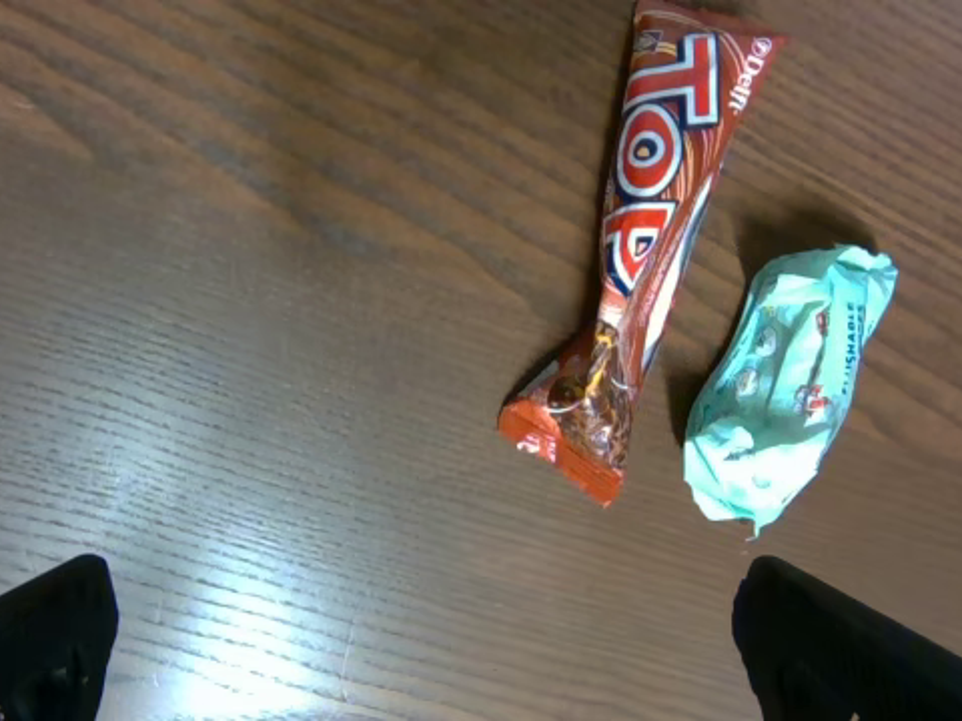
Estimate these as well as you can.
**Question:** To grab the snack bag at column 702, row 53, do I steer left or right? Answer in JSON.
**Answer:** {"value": "right"}

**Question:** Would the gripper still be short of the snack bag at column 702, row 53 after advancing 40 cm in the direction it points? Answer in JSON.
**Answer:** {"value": false}

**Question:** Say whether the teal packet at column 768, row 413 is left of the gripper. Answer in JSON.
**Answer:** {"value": false}

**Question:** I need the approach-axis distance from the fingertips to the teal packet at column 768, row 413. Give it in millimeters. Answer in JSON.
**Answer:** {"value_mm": 139}

